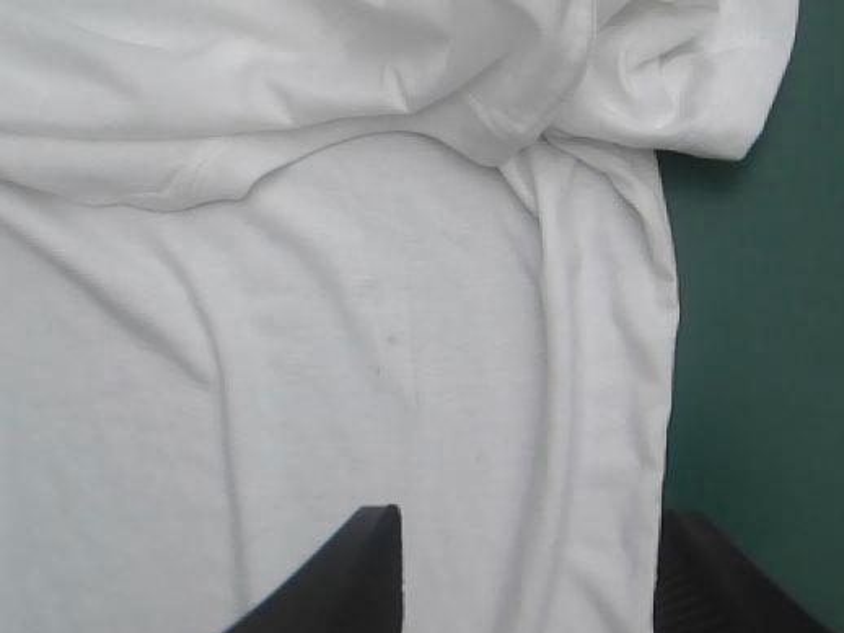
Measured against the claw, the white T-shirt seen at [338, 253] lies left.
